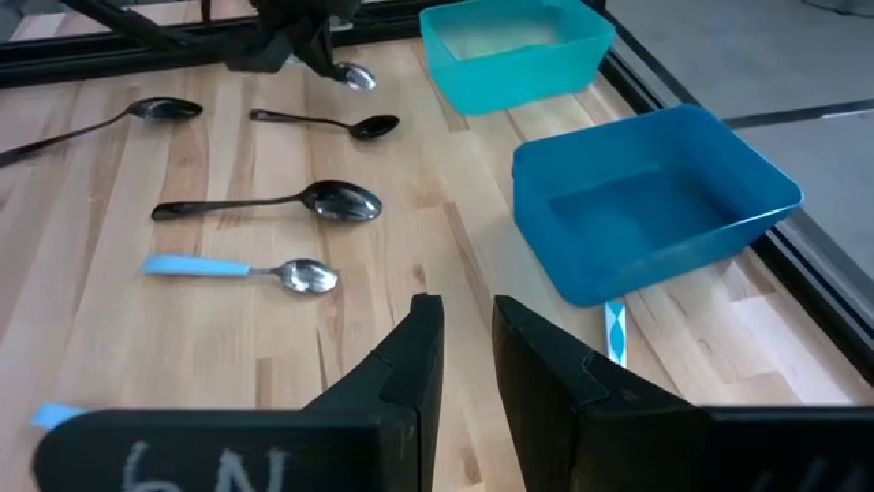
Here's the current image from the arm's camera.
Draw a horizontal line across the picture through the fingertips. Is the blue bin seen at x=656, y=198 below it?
No
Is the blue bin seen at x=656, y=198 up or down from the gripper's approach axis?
down
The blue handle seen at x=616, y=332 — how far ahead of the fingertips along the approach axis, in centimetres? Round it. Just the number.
17
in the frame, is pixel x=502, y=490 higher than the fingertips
No
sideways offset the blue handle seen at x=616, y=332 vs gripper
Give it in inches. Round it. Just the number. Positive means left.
-5
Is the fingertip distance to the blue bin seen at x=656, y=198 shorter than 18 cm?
No
